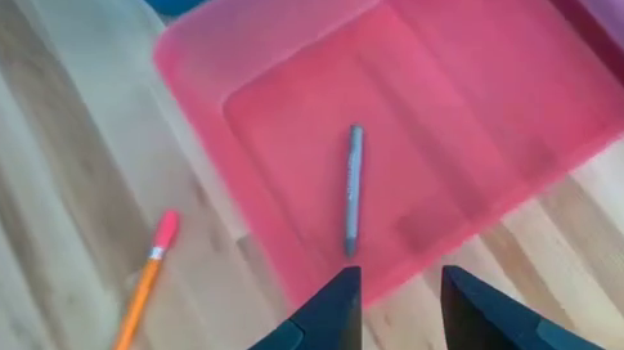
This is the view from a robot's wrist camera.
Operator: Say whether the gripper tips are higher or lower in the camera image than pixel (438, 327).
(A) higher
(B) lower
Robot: (A)
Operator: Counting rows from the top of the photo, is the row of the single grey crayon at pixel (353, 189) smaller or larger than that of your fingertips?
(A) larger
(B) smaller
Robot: (B)
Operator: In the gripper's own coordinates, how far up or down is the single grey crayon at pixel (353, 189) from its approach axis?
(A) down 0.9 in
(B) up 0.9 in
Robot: (A)
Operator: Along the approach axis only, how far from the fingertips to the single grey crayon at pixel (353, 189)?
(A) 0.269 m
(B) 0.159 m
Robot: (B)
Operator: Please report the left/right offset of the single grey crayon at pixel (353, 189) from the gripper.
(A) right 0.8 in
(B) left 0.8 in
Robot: (B)
